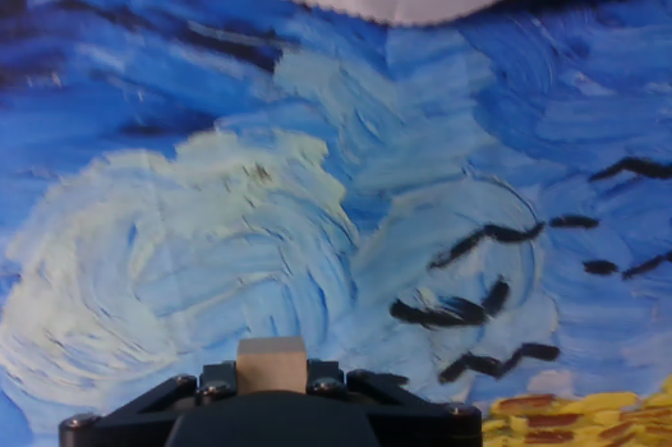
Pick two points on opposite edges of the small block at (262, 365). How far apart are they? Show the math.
Actual size ~ 1.7 cm
Edge pixels: (236, 366), (306, 365)
Size in the image = sqrt((306 - 236)**2 + (366 - 365)**2) = 70 px
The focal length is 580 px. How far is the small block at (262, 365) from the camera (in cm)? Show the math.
Distance from the camera = focal length * actual size / size in the image = 580 * 1.7 / 70 = 14.1 cm
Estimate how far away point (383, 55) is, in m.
0.330
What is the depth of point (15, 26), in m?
0.326
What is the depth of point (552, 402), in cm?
34.9
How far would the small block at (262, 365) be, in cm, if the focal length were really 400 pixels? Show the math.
Distance from the camera = focal length * actual size / size in the image = 400 * 1.7 / 70 = 9.7 cm
